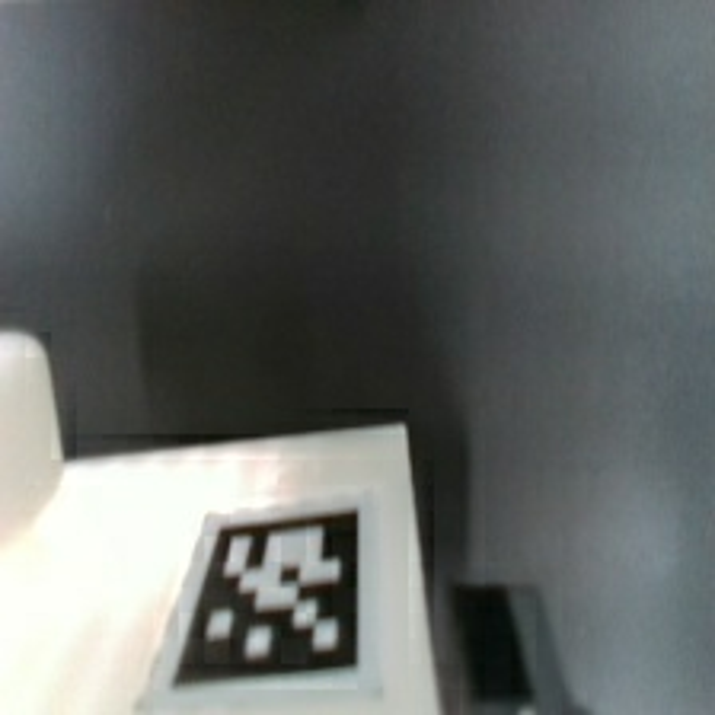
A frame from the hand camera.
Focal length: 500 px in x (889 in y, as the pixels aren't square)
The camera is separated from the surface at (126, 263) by 0.08 m.
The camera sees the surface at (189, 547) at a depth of 0.06 m.
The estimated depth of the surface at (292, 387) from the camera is 0.09 m.
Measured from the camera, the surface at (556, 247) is 0.08 m away.
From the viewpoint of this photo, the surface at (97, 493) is 0.07 m away.
